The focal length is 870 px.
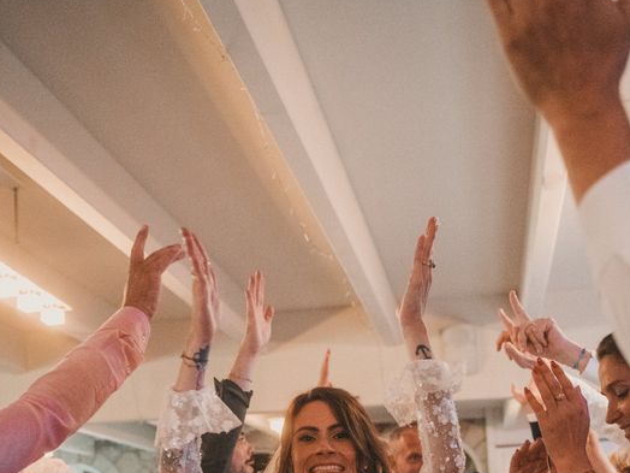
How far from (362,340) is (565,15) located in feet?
20.4

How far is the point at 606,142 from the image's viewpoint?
1.77 ft

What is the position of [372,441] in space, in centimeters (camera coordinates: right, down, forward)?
(13, 48, 204)

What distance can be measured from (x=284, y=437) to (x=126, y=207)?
2.15 m

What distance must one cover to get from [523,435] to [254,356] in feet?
21.3

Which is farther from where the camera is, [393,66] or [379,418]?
[379,418]

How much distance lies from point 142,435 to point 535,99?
923cm

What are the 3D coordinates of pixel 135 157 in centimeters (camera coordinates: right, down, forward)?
(-80, -35, 388)

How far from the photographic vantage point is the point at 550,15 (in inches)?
22.3

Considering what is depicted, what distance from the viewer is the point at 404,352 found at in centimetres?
646

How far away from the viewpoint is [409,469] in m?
3.28

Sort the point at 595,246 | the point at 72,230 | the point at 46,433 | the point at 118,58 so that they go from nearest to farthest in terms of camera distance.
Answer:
the point at 595,246 < the point at 46,433 < the point at 118,58 < the point at 72,230

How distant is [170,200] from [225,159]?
592 mm

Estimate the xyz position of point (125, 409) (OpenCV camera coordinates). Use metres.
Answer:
(-1.51, 1.38, 6.93)

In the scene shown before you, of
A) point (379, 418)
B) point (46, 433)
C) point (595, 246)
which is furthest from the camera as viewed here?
point (379, 418)

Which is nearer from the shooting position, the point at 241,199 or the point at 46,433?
the point at 46,433

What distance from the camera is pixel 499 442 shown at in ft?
27.0

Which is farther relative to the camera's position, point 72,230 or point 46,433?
point 72,230

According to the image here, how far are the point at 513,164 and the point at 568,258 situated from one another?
1.79 metres

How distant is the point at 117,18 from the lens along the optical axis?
2.77 m

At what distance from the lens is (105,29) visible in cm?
284

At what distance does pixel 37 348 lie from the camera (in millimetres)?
7065

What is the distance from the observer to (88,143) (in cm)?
363
